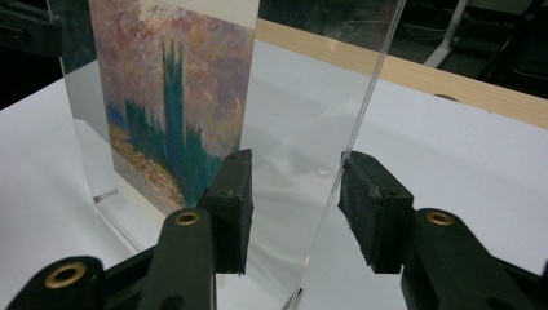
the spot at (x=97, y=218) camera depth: 30.6 cm
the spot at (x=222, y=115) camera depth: 13.7 cm
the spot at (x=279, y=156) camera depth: 11.7 cm
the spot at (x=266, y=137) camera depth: 12.0 cm
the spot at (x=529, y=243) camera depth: 25.0 cm
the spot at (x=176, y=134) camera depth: 17.1 cm
